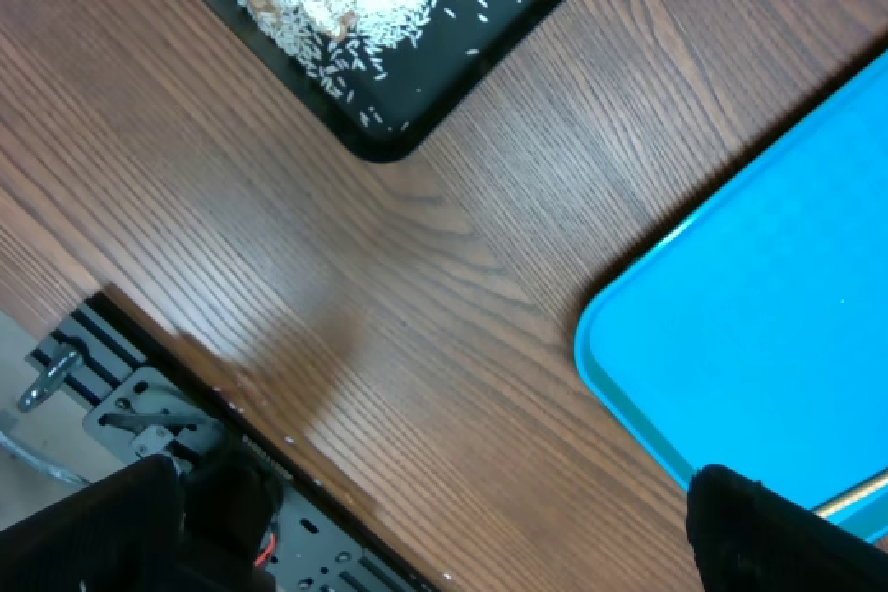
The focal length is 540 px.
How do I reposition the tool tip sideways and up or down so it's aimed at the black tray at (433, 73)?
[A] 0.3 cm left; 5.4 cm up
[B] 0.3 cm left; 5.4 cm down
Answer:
A
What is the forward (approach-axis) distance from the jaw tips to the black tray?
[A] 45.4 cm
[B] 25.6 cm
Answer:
B
